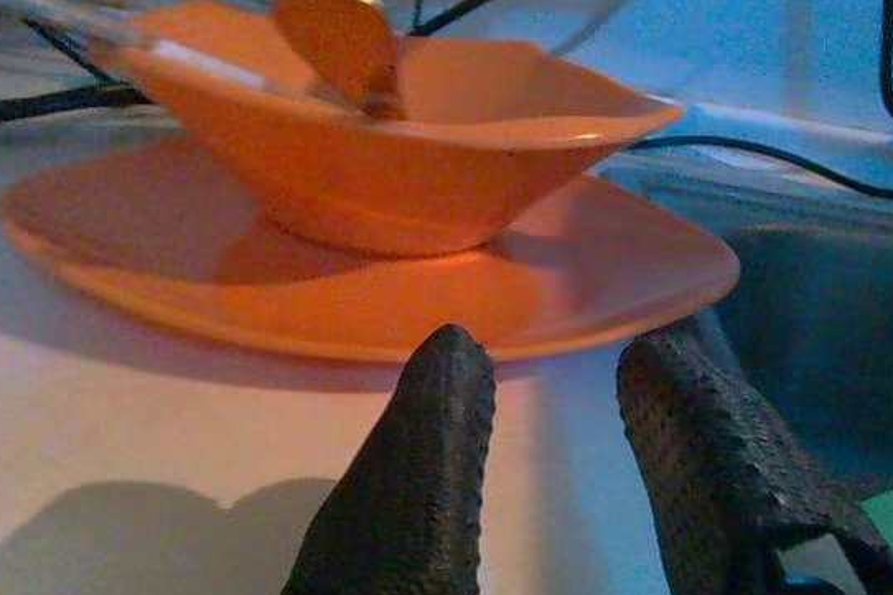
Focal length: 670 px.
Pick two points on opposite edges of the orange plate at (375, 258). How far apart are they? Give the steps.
Real size ~ 20.2 cm
Opposite edges: (2, 225), (728, 291)
Size in the image = sqrt((728 - 2)**2 + (291 - 225)**2) = 729 px
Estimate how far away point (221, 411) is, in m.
0.155
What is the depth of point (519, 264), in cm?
24.2
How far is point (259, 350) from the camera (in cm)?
17.6
